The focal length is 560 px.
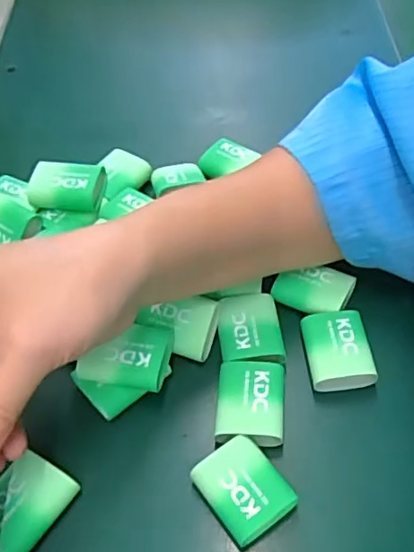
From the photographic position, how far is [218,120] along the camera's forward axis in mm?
447

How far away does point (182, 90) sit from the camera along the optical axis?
48.0cm

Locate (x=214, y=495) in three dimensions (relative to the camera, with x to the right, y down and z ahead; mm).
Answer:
(3, 103, 252)

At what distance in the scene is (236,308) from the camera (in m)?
0.314

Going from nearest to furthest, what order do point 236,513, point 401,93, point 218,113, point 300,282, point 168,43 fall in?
point 236,513
point 401,93
point 300,282
point 218,113
point 168,43

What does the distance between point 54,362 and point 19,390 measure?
16 mm

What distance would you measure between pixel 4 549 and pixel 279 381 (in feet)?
0.488

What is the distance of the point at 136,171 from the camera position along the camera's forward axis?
1.298 feet

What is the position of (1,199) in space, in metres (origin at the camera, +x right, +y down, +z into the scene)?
(-0.125, -0.045, 0.358)

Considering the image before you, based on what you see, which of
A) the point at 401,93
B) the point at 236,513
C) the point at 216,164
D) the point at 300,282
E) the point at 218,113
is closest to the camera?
the point at 236,513

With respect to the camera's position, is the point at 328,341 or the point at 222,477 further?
the point at 328,341

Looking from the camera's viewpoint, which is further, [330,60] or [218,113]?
[330,60]

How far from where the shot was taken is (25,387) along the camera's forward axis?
216 millimetres

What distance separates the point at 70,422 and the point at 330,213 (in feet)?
0.579

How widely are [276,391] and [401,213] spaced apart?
0.376 feet

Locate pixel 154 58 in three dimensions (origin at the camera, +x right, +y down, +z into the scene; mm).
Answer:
(-43, -184, 502)

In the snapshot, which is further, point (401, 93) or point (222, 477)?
point (401, 93)

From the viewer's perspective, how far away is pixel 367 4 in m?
0.555

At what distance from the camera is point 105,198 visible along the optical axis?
0.376 m

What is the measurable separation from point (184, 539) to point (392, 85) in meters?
0.253

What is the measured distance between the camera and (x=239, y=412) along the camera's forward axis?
0.274 m

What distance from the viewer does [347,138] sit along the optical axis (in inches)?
11.53

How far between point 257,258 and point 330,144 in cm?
7.1
